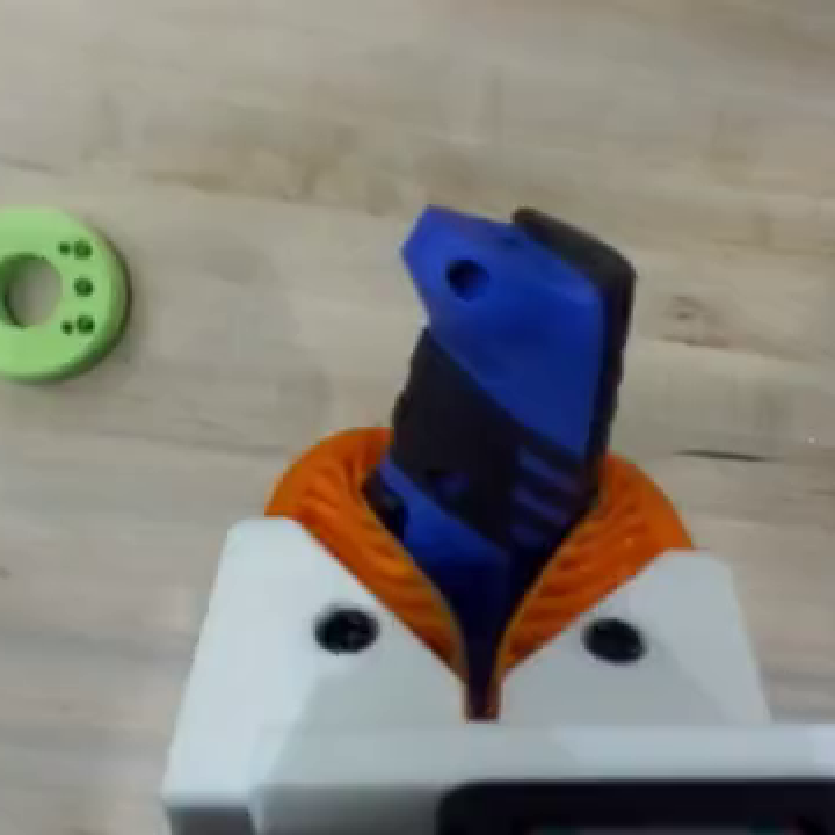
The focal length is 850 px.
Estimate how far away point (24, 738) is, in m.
0.439
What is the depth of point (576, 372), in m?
0.164
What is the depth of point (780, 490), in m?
0.474
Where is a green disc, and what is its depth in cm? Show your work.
Position in the image: (35, 351)
Endpoints: (34, 207), (34, 379)
Apparent size = 379 - 207 = 172 px
Physical size ~ 8.7 cm
Depth = focal length * physical size / apparent size = 850 * 8.7 / 172 = 43.0 cm
